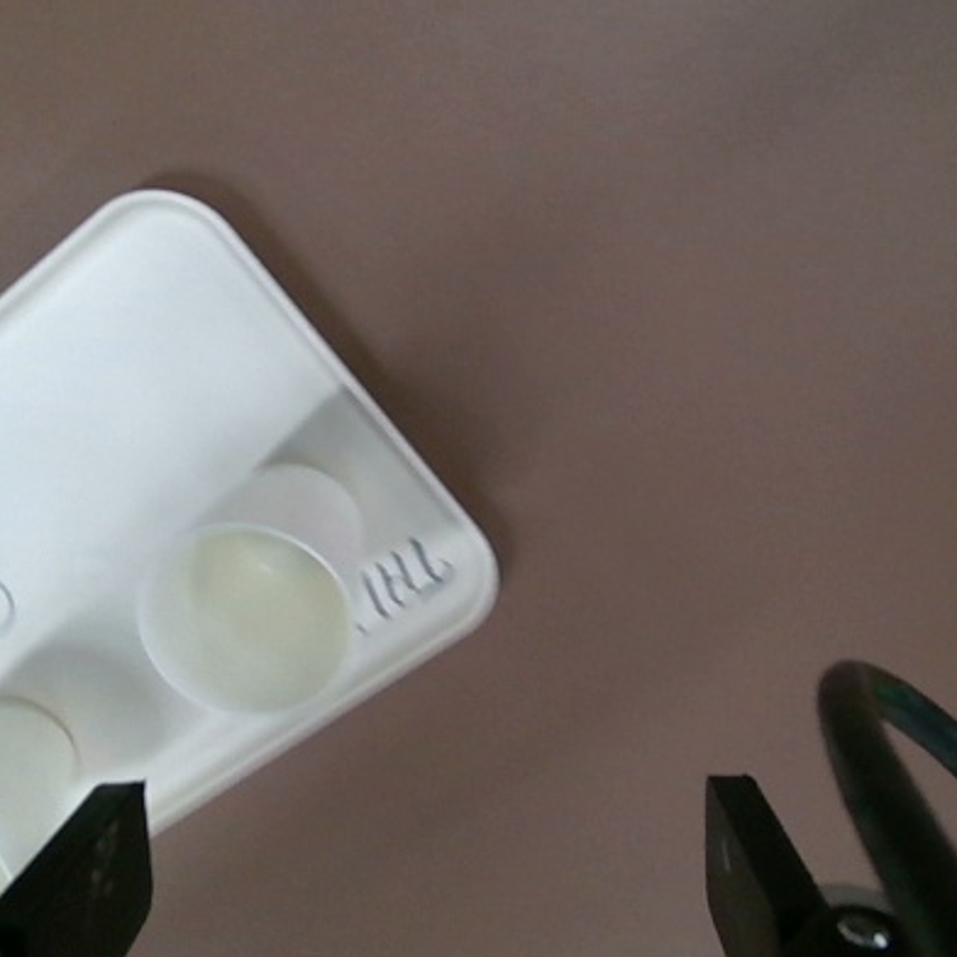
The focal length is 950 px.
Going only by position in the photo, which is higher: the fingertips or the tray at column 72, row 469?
the tray at column 72, row 469

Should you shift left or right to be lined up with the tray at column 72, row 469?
left

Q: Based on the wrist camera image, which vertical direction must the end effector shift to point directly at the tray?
up

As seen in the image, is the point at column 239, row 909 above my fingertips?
no

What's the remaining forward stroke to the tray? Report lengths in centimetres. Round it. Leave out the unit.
23

